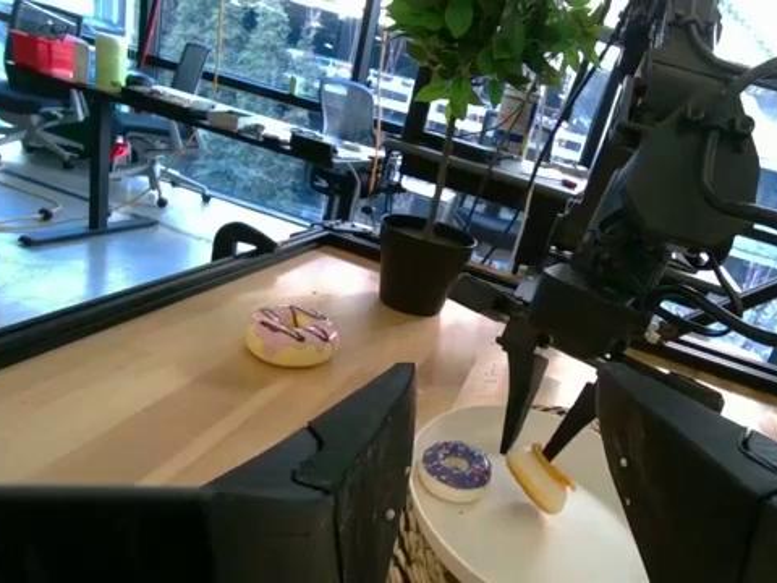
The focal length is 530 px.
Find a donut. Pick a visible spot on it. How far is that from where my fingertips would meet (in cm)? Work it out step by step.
Where the fingertips would meet: pixel (498, 389), depth ≈ 11.0 cm
Donut: pixel (292, 334), depth ≈ 43.2 cm
Ahead = object depth − fingertip depth = 43.2 − 11.0 = 32.2 cm
Right of the fingertips ≈ -14.0 cm
Down from the fingertips ≈ 1.1 cm
Distance = √(ahead² + right² + down²) = √(32.2² + (-14.0)² + 1.1²) = 35.1 cm
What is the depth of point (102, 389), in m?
0.340
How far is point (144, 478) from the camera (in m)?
0.281
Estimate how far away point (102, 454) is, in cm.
28.9
